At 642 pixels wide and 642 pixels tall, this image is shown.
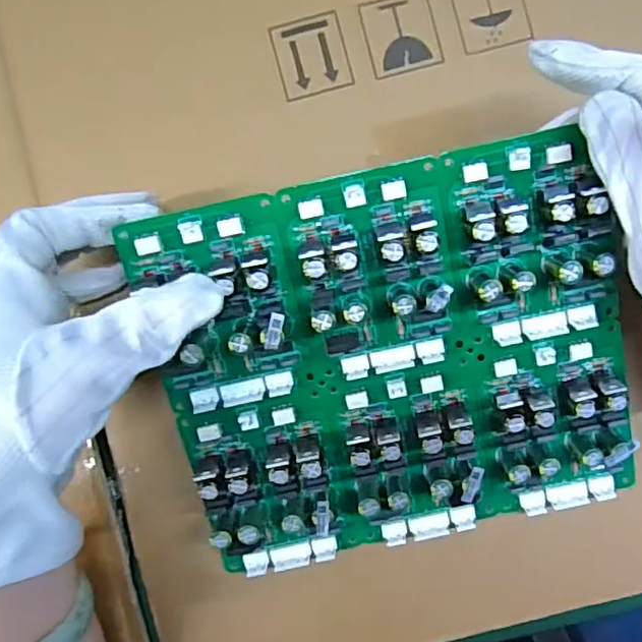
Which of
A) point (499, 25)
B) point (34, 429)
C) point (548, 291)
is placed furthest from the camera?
point (499, 25)

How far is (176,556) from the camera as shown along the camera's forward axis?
0.319m

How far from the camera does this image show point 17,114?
33.8cm

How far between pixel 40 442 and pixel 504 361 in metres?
0.191

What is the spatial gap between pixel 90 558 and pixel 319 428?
0.135 m

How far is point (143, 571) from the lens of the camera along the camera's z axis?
31.9cm

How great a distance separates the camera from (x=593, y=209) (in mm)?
241

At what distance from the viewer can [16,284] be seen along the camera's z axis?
23.9cm

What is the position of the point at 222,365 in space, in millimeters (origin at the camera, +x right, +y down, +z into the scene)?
(-44, 21, 284)

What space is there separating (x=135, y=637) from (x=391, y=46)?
32.7 centimetres

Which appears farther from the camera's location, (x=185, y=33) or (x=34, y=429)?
(x=185, y=33)

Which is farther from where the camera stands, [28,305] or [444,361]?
[444,361]

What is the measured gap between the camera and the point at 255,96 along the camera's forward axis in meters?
0.321

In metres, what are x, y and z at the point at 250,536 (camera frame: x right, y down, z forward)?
(-0.031, 0.099, 0.283)

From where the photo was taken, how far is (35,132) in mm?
337

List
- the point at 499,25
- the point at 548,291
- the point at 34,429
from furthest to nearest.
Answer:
the point at 499,25 → the point at 548,291 → the point at 34,429

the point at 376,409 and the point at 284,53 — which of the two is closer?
the point at 376,409

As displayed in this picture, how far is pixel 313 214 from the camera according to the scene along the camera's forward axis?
10.28 inches

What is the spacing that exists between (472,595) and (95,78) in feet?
1.132

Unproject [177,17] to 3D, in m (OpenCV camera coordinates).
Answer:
(-0.073, -0.157, 0.334)

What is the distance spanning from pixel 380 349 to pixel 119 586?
0.181 meters

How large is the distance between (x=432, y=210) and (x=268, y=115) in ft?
0.358

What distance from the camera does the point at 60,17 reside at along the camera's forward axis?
340mm
